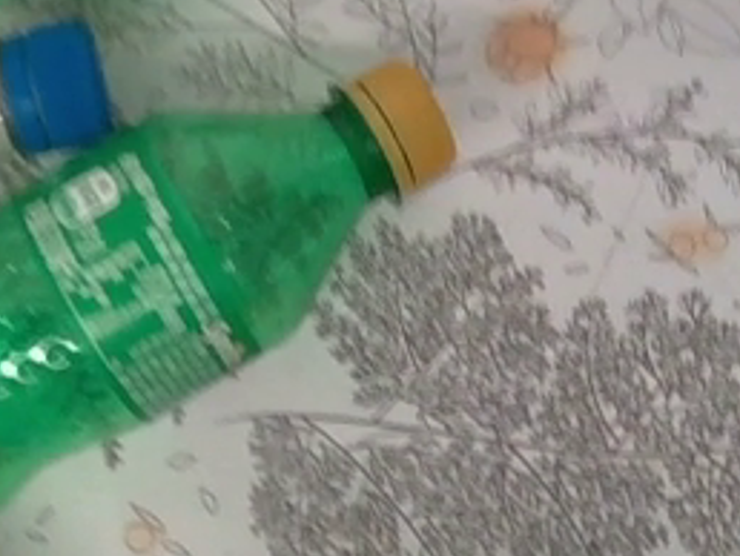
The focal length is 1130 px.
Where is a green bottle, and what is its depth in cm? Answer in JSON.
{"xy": [182, 247], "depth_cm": 23.4}
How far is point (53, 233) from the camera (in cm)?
23.5
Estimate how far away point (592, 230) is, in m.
0.296
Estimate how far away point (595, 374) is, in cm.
29.1
